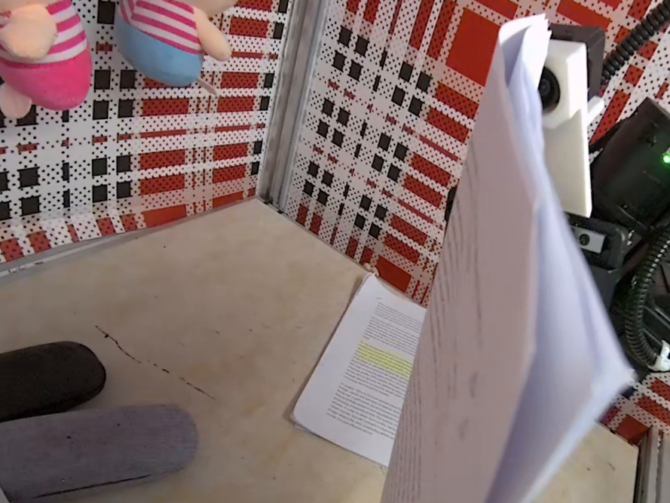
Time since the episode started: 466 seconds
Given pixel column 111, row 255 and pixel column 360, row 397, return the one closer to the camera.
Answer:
Pixel column 360, row 397, I think.
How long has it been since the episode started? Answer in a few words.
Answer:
466 seconds
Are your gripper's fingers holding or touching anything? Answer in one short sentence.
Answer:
The two dark and grey fingers at the lower left don't appear to be holding or touching any object.
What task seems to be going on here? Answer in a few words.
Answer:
Handling printed papers
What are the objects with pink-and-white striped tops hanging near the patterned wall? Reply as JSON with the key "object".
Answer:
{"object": "plush dolls"}
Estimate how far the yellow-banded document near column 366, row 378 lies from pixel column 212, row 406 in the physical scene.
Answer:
They're about 7.2 inches apart.
